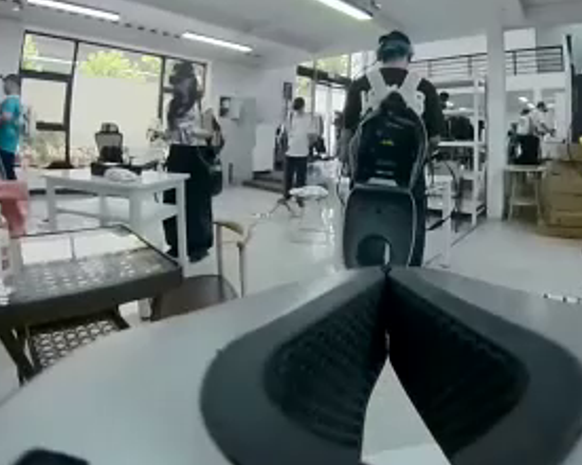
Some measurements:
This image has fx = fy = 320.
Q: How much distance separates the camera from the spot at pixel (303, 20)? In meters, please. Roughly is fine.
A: It's roughly 4.2 m from the lens.
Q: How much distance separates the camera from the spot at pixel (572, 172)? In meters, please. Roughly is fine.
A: It's roughly 2.5 m from the lens.
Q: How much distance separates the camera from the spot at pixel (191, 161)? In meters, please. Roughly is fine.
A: It's roughly 2.7 m from the lens.
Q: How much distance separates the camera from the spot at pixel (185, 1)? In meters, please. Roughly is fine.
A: It's roughly 3.7 m from the lens.
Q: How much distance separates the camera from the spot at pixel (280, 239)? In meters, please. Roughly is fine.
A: It's roughly 3.6 m from the lens.
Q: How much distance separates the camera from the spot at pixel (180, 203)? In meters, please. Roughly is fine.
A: It's roughly 2.3 m from the lens.
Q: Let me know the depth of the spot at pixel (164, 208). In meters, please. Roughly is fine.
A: Maybe 2.3 m.
